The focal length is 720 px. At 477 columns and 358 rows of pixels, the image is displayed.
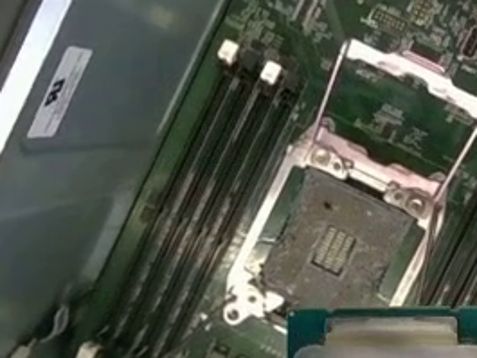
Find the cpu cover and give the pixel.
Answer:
(418, 74)

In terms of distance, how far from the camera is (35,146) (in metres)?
0.227

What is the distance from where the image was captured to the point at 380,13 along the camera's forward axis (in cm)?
30.6

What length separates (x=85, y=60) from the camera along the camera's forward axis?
0.222m

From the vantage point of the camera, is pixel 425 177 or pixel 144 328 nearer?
pixel 425 177

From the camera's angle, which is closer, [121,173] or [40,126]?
[40,126]

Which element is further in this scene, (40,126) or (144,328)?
(144,328)

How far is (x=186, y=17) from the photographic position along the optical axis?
11.25 inches

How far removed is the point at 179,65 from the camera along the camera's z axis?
0.309m

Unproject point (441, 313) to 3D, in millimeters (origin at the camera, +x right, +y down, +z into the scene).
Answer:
(45, 30, 156)

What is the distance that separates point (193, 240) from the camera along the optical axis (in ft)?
1.085

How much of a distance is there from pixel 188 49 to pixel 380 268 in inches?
4.98

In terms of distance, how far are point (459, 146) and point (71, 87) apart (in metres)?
0.167

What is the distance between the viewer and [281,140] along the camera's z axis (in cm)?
31.9

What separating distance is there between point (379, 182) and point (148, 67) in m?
0.109

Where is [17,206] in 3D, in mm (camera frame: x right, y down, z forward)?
(-68, 8, 236)

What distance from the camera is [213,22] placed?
319 mm

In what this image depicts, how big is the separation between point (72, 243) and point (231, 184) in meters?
0.070
